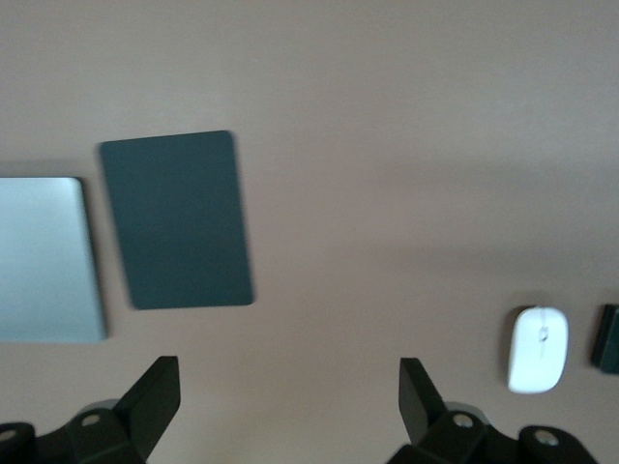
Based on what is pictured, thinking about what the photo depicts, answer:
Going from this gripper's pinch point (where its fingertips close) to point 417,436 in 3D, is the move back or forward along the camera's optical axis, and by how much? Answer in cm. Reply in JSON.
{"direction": "back", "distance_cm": 4.2}

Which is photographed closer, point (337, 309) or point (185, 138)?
point (185, 138)

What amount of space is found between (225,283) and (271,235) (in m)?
0.083

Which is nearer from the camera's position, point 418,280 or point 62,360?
point 418,280

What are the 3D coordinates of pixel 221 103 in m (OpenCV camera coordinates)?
(-0.098, -0.144, 0.406)

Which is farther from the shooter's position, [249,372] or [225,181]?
[249,372]

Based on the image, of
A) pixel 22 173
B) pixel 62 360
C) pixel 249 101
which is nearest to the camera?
pixel 249 101

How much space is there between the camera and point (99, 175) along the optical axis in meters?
0.433

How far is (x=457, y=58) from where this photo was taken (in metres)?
0.382

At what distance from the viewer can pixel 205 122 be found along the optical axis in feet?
1.350

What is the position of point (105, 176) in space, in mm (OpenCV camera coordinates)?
(-240, -69, 432)

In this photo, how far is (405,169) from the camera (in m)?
0.411

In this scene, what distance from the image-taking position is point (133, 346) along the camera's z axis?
484 millimetres

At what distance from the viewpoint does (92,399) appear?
50.9 cm

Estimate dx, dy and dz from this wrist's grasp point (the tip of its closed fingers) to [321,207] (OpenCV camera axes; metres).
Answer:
(0.021, -0.095, 0.263)

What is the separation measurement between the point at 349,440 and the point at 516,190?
14.92 inches

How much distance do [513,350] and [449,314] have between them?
82 millimetres

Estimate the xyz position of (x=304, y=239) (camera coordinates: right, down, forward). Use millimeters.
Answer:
(-10, 4, 437)

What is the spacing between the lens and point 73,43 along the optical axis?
400 millimetres

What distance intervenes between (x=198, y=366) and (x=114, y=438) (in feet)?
1.378

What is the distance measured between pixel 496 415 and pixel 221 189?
1.466ft

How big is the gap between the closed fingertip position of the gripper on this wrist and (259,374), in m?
0.345

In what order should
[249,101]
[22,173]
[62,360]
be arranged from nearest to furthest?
[249,101] → [22,173] → [62,360]

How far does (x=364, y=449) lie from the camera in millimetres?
502

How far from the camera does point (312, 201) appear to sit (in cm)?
42.6

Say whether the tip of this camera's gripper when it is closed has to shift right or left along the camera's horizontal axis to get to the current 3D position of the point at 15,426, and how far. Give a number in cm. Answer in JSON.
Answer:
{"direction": "left", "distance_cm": 6.9}

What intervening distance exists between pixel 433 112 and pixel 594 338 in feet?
1.096
